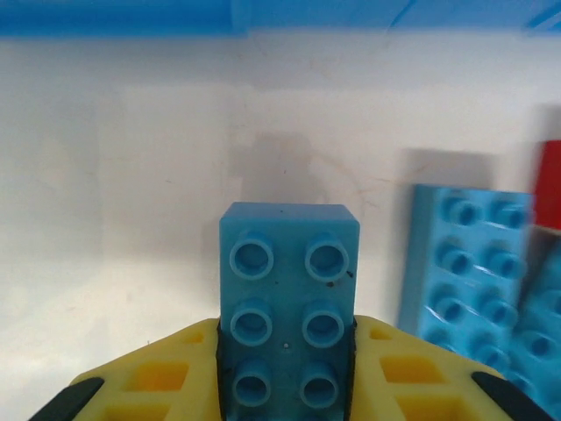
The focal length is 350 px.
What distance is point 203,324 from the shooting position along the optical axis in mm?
86

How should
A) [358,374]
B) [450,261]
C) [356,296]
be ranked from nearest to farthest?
[358,374], [450,261], [356,296]

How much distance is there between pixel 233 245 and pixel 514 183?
0.115 meters

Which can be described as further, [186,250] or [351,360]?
[186,250]

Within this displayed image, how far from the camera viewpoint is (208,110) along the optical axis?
124 mm

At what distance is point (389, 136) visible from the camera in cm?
12.7

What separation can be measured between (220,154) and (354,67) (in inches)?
2.27

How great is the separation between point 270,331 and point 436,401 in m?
0.035

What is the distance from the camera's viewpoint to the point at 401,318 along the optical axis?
13.4 centimetres

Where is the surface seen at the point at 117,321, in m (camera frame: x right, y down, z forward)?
(-0.063, 0.043, 0.132)

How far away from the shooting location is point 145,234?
0.129 meters

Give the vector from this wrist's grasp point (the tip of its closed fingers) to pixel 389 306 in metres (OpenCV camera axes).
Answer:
(0.041, 0.003, 0.042)

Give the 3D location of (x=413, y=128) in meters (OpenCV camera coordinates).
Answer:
(0.049, -0.030, 0.127)

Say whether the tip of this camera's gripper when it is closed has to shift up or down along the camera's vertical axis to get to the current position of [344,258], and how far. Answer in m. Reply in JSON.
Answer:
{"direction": "up", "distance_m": 0.024}

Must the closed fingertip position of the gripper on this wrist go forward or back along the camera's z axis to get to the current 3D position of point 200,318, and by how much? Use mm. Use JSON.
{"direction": "forward", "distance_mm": 40}

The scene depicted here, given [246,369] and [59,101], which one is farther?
[59,101]

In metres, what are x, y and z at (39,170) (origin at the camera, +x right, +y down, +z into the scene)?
(-0.088, -0.014, 0.124)

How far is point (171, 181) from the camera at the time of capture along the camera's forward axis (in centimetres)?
12.6

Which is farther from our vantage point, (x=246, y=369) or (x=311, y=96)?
(x=311, y=96)

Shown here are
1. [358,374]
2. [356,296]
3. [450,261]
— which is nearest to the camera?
[358,374]

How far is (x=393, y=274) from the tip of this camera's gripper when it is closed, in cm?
5.9

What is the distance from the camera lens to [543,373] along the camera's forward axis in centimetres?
11.6

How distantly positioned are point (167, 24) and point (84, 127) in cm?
5.3

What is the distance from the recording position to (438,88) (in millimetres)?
125

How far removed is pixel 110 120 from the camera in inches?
4.84

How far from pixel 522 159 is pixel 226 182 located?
0.369ft
